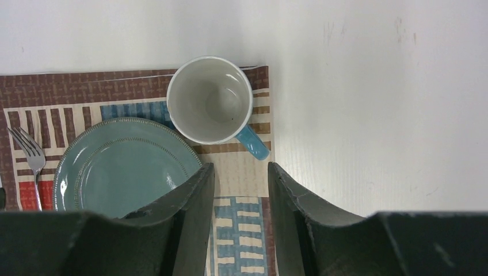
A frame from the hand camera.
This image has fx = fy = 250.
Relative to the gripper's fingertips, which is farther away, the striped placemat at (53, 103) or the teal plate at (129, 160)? striped placemat
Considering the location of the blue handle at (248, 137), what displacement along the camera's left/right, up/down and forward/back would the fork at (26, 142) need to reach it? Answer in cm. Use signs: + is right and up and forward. (31.3, 0.6, -10.0)
